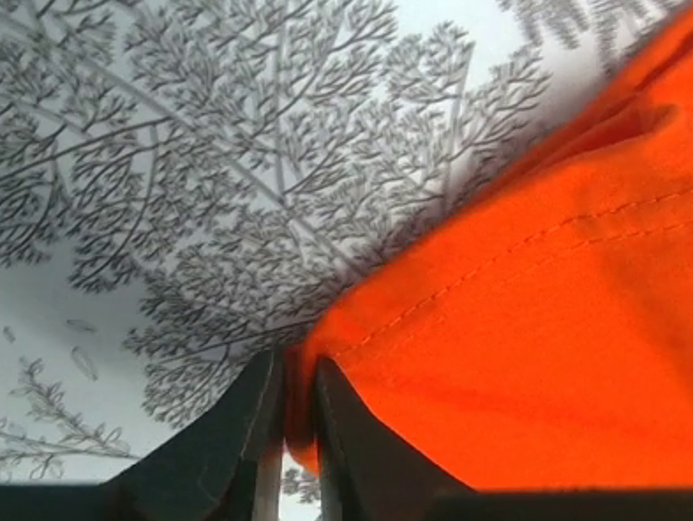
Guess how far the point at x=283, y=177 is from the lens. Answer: 13.0 cm.
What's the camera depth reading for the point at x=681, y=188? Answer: 14.2 cm.
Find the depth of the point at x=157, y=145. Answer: 12.2 cm.
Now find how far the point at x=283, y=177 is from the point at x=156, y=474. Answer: 6.5 cm.
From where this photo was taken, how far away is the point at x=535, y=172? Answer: 13.6 cm.
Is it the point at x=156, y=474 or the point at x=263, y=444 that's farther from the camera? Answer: The point at x=263, y=444.
